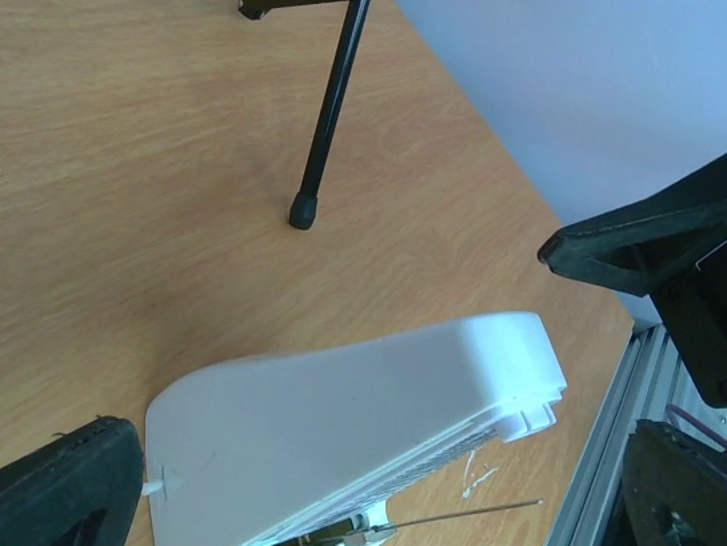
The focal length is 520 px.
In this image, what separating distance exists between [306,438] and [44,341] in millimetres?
160

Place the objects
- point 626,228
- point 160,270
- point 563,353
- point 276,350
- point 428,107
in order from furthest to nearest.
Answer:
point 428,107, point 563,353, point 276,350, point 160,270, point 626,228

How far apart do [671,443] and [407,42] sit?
0.625 meters

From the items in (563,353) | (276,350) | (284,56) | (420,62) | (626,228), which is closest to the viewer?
(626,228)

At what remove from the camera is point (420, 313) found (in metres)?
0.422

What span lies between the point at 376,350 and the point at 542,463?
1.077ft

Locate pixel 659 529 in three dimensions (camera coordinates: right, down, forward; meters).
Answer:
(0.048, 0.041, 0.082)

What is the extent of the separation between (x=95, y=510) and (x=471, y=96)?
0.688m

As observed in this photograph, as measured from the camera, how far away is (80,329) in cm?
27.0

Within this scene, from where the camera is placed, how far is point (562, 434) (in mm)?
456

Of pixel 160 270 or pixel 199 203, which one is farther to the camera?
pixel 199 203

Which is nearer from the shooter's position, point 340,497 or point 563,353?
point 340,497

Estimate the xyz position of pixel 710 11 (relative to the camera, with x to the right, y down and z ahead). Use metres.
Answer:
(0.355, -0.267, 0.514)

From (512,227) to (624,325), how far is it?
19.6 cm

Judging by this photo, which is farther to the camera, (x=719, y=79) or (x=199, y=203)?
(x=719, y=79)

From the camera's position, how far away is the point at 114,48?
1.195 feet

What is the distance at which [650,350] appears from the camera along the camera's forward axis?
62.0 cm

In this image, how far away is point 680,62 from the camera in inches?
21.41

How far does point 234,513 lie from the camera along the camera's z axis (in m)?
0.200

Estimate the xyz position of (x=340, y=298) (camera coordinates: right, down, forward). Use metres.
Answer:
(-0.016, 0.018, 0.380)

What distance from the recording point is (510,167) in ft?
2.069

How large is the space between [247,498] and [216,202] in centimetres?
21.5

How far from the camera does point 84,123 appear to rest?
1.065ft
